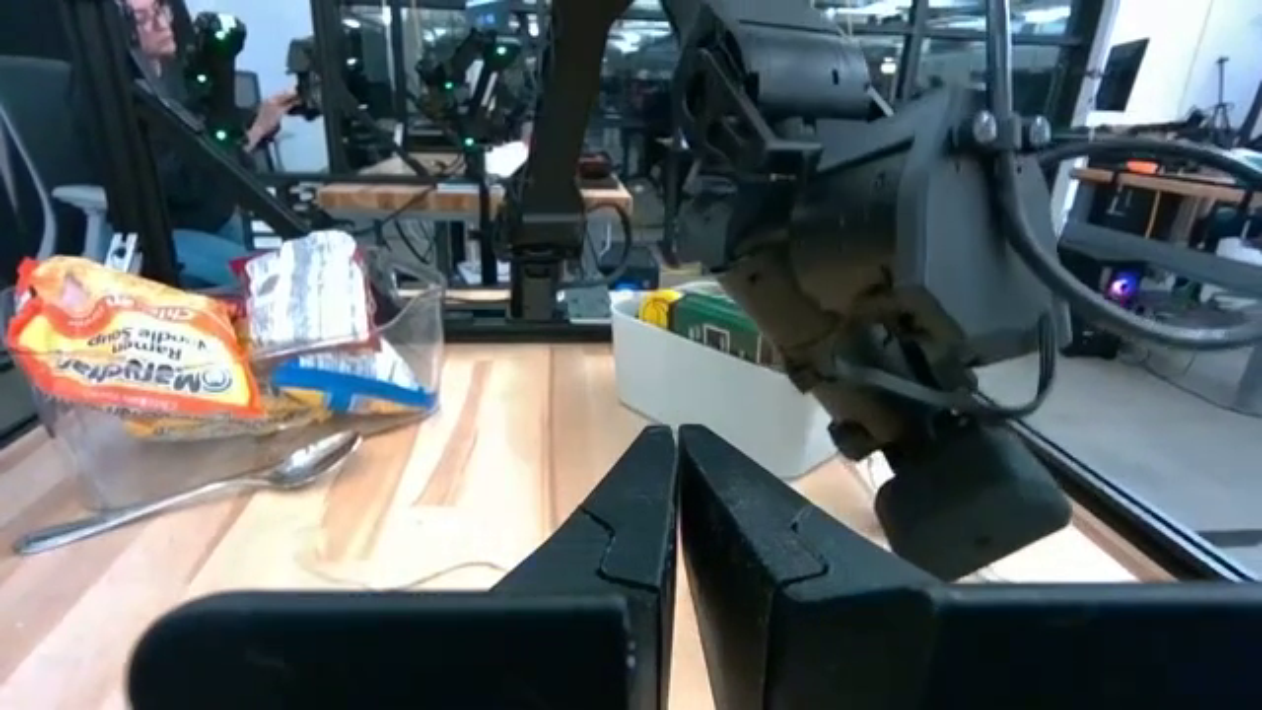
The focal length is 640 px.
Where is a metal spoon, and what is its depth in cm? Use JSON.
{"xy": [318, 460], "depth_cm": 42.9}
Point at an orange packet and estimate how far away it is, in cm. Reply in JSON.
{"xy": [125, 346], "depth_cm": 38.0}
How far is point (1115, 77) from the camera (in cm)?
328.6
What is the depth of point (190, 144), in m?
0.573
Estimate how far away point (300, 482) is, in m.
0.414
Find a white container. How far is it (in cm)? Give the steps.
Position in the image: (691, 385)
Endpoints: (614, 339), (826, 458)
Size in pixels = sqrt((826 - 614)^2 + (458 - 339)^2) = 243 px
Real size ≈ 18.1 cm
Depth = focal length * real size / size in pixels = 640 * 18.1 / 243 = 47.7 cm
